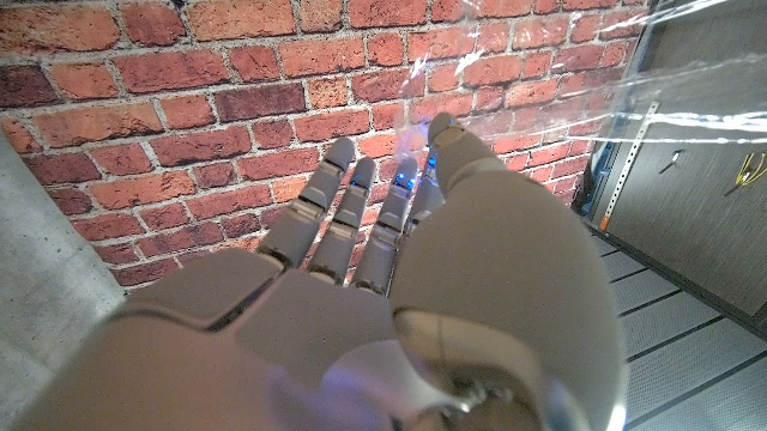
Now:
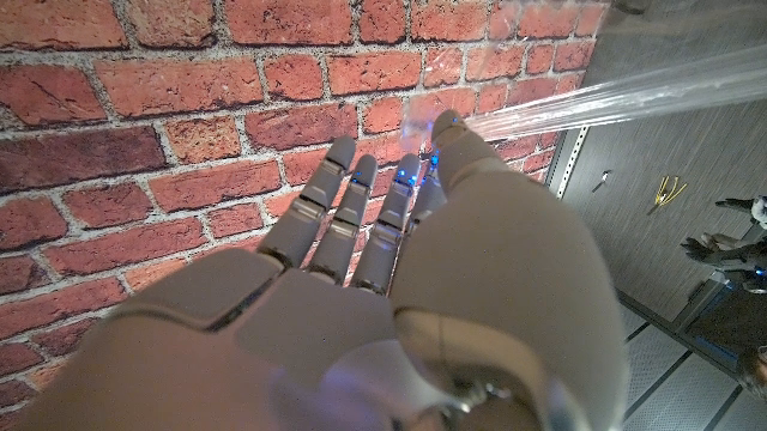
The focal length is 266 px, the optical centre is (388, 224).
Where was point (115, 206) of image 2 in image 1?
[275, 135]
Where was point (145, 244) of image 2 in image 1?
[287, 164]
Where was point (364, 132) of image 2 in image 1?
[429, 90]
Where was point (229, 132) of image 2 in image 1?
[342, 88]
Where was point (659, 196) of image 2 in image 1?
[741, 176]
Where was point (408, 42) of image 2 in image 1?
[466, 20]
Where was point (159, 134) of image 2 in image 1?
[304, 88]
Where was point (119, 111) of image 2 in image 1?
[286, 73]
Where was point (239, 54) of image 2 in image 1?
[353, 34]
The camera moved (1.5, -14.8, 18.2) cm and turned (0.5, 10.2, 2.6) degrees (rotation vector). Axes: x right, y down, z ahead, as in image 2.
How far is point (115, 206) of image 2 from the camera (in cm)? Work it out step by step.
Same point in image 1: (275, 135)
Lens distortion: small
Without the rotation = (275, 135) rotated by (-0.5, -10.2, -2.6) degrees = (210, 136)
Disparity in x = 210 - 115 = 95 px
Pixels from centre = 210 - 388 = -178 px
Depth = (focal length · move right - pixels from centre · move ahead) / disparity = (266 · 1.5 - (-178) · 18.2) / 95 = (399 - (-3239.6)) / 95 = 3638.6 / 95 = 38.3 cm
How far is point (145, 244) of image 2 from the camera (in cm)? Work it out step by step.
Same point in image 1: (287, 164)
Lens distortion: small
Without the rotation = (287, 164) rotated by (-0.5, -10.2, -2.6) degrees = (226, 167)
Disparity in x = 226 - 145 = 81 px
Pixels from centre = 226 - 388 = -162 px
Depth = (focal length · move right - pixels from centre · move ahead) / disparity = (266 · 1.5 - (-162) · 18.2) / 81 = (399 - (-2948.4)) / 81 = 3347.4 / 81 = 41.3 cm
